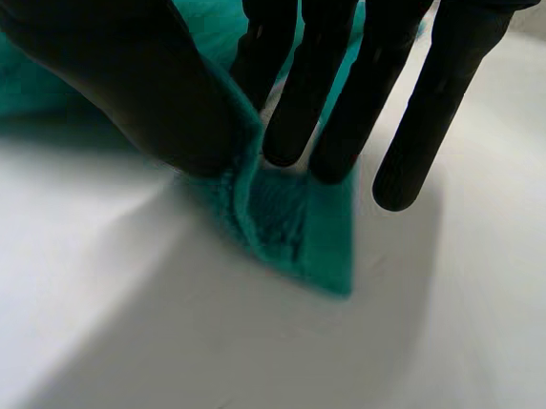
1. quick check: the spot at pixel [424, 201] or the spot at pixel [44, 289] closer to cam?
spot at pixel [44, 289]
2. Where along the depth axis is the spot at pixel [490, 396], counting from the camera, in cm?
10.4
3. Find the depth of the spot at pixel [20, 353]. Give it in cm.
9.6
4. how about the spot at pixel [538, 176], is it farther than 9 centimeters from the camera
Yes
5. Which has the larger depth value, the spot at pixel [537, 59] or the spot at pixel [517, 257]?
spot at pixel [537, 59]
